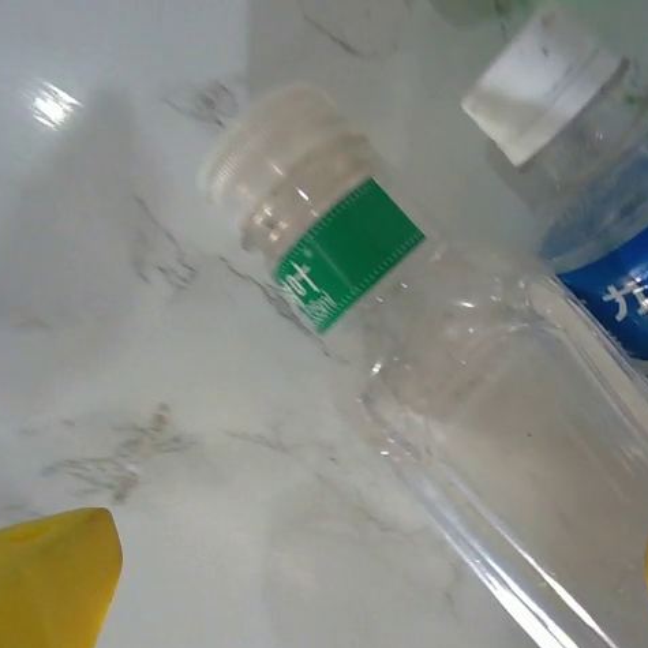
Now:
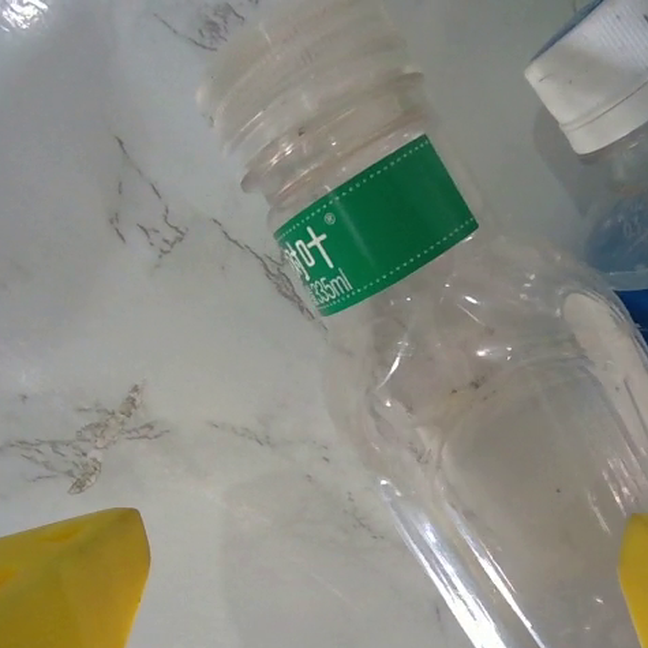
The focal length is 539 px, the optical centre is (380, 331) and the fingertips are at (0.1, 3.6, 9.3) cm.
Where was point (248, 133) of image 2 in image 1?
[238, 202]
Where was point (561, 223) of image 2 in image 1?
[522, 226]
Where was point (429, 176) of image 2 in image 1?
[379, 208]
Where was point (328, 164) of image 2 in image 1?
[301, 213]
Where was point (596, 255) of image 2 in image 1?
[545, 247]
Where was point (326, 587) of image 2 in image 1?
[344, 579]
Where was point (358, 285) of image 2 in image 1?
[339, 301]
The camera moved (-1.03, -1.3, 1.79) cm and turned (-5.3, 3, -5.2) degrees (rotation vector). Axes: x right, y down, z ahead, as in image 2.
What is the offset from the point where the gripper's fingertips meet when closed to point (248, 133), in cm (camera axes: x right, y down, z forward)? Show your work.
Match in image 1: (238, 202)
Lens distortion: small
Without the rotation = (238, 202) rotated by (5.3, -3, 5.2) degrees = (218, 131)
Parallax in x = 218 - 248 = -30 px
Pixels from centre = 218 - 380 = -162 px
Depth = (focal length * move right - pixels from centre * move ahead) / parallax = (539 * (-1.03) - (-162) * 1.79) / (-30) = (-555.17 - (-289.98)) / (-30) = -265.19 / (-30) = 8.8 cm
Right of the camera = (x - centre x) * depth / focal length = (248 - 380) * 8.8 / 539 = -2.2 cm
Down from the camera = (y - centre y) * depth / focal length = (133 - 331) * 8.8 / 539 = -3.2 cm
From the fingertips = (right, down, depth) - fingertips = (-2.2, -3.2, 8.8) - (0.1, 3.6, 9.3) = (-2.3, -6.8, -0.5) cm
Would the fingertips close on that exact spot? no
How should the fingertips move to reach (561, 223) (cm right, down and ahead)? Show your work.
Match in image 1: (522, 226)
Lens distortion: small
Without the rotation = (522, 226) rotated by (5.3, -3, 5.2) degrees = (506, 187)
Parallax in x = 506 - 561 = -55 px
Pixels from centre = 506 - 380 = 126 px
Depth = (focal length * move right - pixels from centre * move ahead) / parallax = (539 * (-1.03) - 126 * 1.79) / (-55) = (-555.17 - 225.54) / (-55) = -780.71 / (-55) = 14.2 cm
Right of the camera = (x - centre x) * depth / focal length = (561 - 380) * 14.2 / 539 = 4.8 cm
Down from the camera = (y - centre y) * depth / focal length = (223 - 331) * 14.2 / 539 = -2.8 cm
From the fingertips = (right, down, depth) - fingertips = (4.8, -2.8, 14.2) - (0.1, 3.6, 9.3) = (4.7, -6.4, 4.9) cm
Would the fingertips close on that exact spot? no
